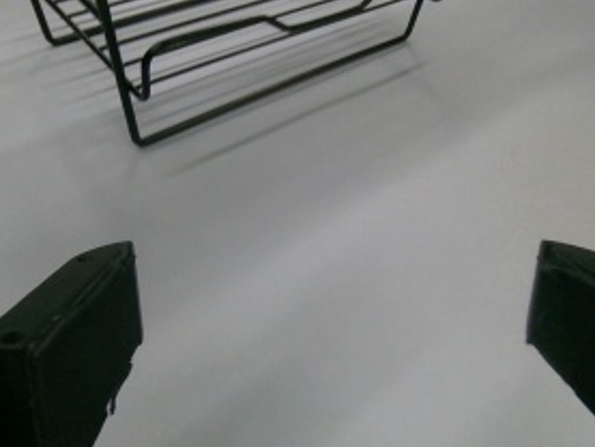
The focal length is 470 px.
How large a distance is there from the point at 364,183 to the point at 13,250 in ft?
0.504

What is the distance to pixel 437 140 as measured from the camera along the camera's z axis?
25.1 cm

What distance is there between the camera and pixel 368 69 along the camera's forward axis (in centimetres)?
28.8

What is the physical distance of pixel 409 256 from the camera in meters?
0.200

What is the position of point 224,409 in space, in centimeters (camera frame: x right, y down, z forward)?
(-2.4, 6.1, 15.1)

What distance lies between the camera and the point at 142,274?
18.1cm

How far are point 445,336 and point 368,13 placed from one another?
246 millimetres

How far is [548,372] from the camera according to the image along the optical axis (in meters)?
0.172

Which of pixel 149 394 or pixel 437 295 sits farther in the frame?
pixel 437 295

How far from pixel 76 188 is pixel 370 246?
13.2cm

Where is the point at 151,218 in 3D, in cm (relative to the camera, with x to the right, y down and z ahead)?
(-6.3, -0.2, 19.8)

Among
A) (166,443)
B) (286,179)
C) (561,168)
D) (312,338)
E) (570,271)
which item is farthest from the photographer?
(561,168)

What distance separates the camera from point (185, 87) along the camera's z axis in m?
0.258

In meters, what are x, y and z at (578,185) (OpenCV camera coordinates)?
(0.143, -0.019, 0.240)

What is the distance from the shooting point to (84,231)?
0.624 ft

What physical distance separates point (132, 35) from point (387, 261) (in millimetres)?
211

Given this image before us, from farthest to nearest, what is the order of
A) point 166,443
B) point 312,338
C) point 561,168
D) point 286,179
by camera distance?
point 561,168 → point 286,179 → point 312,338 → point 166,443

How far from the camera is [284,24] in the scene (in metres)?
0.313

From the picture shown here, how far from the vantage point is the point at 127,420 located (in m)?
0.146

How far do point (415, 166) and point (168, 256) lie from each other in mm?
129

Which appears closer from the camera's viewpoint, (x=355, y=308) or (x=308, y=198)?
(x=355, y=308)

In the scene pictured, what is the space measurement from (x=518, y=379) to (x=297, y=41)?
0.231 metres

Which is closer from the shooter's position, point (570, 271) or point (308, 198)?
point (570, 271)
